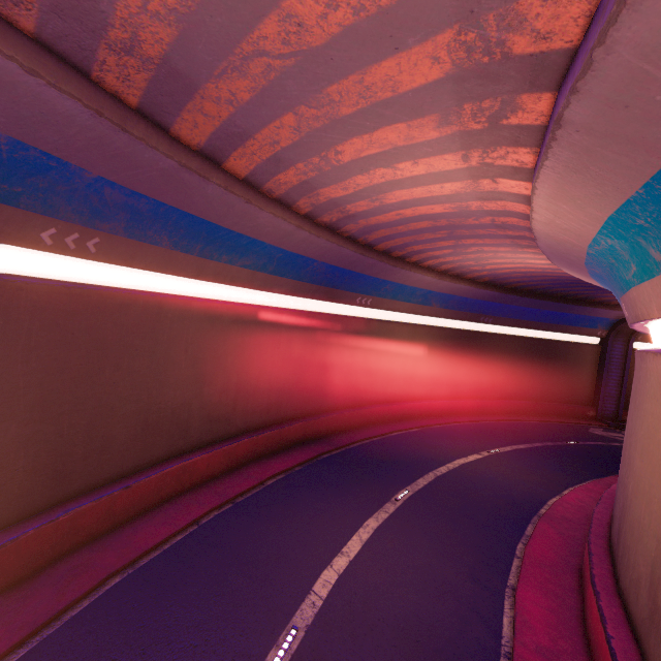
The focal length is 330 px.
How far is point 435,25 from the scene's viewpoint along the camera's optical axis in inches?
185

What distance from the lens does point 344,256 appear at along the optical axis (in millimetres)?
17078

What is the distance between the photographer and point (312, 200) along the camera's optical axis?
12.2 meters

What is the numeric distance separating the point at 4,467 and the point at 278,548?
782 centimetres

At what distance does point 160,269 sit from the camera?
11.2 metres

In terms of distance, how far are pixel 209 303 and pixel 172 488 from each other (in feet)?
23.8

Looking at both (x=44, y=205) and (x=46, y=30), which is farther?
(x=44, y=205)

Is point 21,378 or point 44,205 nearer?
point 44,205

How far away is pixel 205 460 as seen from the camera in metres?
13.8

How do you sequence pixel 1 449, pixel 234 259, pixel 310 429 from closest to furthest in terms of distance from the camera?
1. pixel 1 449
2. pixel 234 259
3. pixel 310 429

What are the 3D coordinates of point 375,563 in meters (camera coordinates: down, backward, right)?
(7.45, -10.58, 1.44)

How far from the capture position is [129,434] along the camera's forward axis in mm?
11320

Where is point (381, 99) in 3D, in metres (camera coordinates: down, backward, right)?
(-4.56, -6.52, 1.01)

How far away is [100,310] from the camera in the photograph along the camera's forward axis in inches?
392

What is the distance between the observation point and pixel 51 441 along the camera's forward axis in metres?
9.18

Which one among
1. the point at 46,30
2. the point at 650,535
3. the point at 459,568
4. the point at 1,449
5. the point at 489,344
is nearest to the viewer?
the point at 46,30

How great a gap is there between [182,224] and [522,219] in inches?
449

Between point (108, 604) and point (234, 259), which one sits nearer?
point (108, 604)

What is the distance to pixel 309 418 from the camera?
65.0ft

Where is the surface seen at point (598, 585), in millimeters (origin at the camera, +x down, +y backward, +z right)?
(6752, -8766, 7108)

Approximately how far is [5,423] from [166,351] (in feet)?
15.7

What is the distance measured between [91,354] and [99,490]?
4.36m

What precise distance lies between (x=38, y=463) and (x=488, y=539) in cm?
1490
